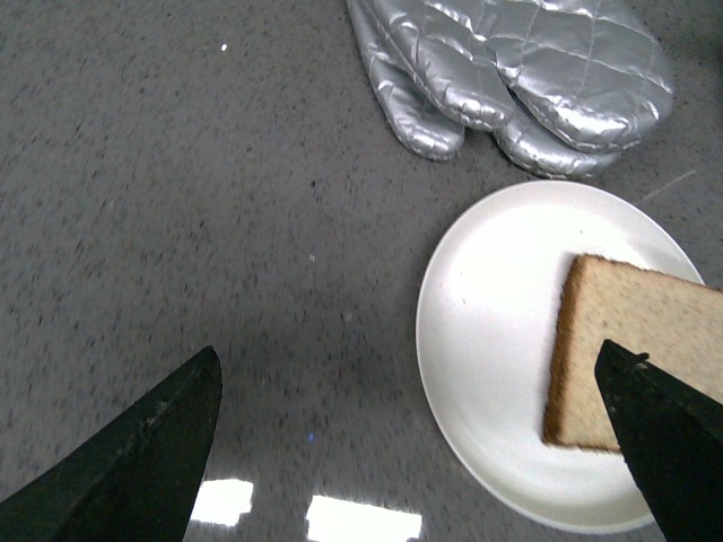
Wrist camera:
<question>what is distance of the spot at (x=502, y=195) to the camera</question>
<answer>approx. 25.5 cm</answer>
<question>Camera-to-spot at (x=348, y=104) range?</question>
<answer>approx. 27.3 cm</answer>
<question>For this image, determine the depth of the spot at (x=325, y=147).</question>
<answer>approx. 26.2 cm</answer>
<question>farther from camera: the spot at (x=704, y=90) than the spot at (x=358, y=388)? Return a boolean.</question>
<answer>true</answer>
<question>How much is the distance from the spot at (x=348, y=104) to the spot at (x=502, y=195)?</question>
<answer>approx. 10.7 cm</answer>
